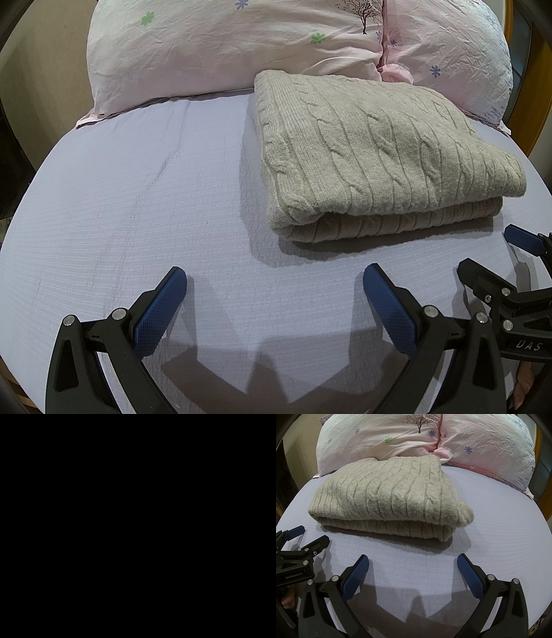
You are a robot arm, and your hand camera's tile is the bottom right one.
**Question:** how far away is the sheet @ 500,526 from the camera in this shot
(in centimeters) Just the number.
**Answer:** 14.6

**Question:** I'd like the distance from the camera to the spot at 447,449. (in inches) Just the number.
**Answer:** 10.1

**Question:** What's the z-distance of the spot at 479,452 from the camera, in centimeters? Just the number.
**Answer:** 21.8

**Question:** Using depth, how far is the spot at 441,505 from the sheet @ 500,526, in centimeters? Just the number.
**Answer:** 15.0

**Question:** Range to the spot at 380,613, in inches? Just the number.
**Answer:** 3.1

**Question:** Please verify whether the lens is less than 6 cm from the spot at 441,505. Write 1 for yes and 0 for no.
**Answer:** 0

